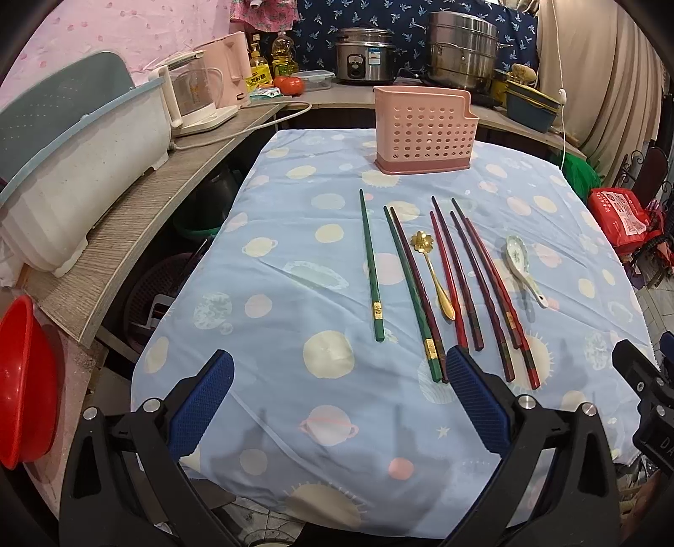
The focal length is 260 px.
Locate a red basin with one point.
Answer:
(25, 383)

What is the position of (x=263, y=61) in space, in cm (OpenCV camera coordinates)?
(-28.1, -81.1, 71.8)

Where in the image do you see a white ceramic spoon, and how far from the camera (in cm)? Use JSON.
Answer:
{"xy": [525, 265], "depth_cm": 26.5}

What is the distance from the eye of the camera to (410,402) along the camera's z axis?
0.189m

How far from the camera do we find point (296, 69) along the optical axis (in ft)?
2.796

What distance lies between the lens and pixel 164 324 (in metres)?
0.260

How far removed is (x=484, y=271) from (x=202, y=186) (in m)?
0.646

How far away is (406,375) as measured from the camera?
20.5 cm

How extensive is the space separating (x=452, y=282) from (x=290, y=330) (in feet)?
0.577

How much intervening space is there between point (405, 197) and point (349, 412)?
30.1 cm

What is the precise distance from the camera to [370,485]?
0.147m

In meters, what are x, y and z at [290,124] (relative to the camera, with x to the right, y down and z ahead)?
(-0.173, -0.543, 0.828)

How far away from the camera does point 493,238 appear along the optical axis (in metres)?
0.302

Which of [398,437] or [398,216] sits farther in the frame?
[398,216]

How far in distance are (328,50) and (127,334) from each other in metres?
1.413

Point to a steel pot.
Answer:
(461, 46)

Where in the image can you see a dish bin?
(76, 168)

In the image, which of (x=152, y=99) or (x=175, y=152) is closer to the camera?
(x=152, y=99)

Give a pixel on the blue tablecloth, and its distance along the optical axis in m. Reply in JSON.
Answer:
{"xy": [295, 379], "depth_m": 0.209}

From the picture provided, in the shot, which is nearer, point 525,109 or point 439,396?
point 439,396

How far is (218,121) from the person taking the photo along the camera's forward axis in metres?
0.495

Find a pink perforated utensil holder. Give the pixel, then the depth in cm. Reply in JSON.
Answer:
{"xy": [423, 133], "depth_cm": 35.9}

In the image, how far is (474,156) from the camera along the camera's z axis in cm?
46.0
